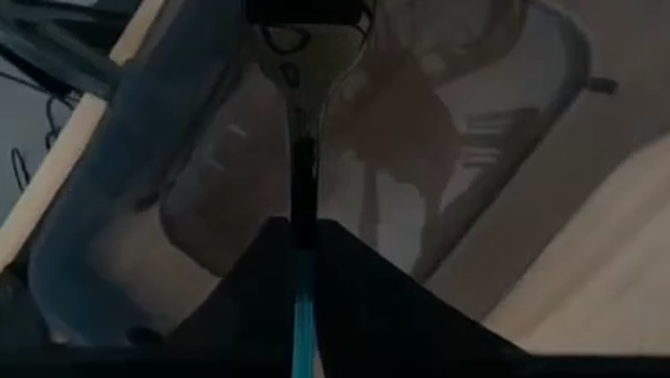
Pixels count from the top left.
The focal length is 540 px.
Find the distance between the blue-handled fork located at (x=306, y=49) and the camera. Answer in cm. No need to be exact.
10
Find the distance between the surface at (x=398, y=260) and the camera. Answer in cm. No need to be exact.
24
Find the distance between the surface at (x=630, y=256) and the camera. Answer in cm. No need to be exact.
23
